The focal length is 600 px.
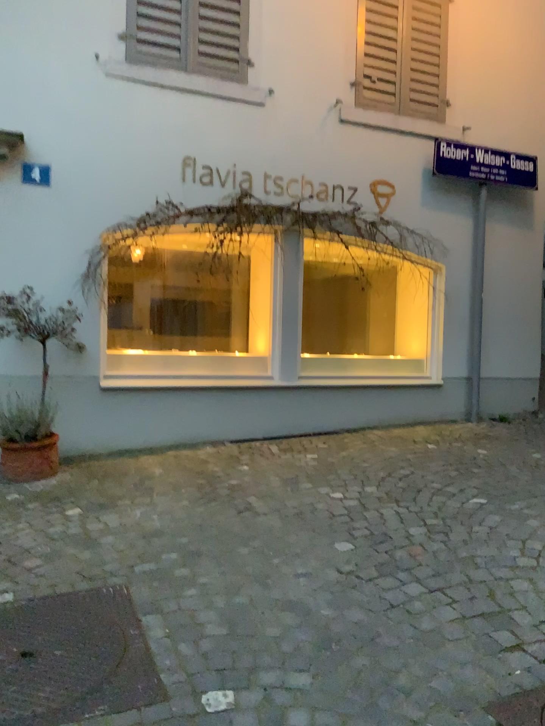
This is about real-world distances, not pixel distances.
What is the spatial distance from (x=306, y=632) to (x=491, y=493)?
183 cm

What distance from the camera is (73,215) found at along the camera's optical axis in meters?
4.55

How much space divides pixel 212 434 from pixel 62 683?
9.86 ft

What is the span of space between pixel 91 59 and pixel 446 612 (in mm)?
4401

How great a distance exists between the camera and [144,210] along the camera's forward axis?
475 cm

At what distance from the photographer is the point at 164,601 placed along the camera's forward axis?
95.5 inches

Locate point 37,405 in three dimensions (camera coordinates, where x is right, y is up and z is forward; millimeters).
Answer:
(-1616, -348, 4152)

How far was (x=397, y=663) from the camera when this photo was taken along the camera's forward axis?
2055 millimetres

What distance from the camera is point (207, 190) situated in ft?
16.1

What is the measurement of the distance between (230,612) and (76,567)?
2.62 ft

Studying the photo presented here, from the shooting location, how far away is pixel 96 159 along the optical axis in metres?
4.59

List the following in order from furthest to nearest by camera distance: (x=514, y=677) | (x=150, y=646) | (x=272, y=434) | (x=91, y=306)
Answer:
(x=272, y=434)
(x=91, y=306)
(x=150, y=646)
(x=514, y=677)

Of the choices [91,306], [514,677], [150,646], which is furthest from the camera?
[91,306]

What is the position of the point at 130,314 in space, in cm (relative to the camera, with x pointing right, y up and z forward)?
(-115, 33, 494)

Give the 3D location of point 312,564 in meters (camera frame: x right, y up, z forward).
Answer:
(0.19, -0.96, 2.77)

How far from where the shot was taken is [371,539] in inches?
119

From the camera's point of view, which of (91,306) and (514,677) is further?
(91,306)

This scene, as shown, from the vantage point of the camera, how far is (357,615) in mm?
2340

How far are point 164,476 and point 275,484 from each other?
0.75m

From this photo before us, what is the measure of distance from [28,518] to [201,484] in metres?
1.05

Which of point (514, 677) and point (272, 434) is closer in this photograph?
point (514, 677)

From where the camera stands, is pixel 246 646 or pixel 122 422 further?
pixel 122 422

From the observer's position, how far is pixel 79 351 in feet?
15.2
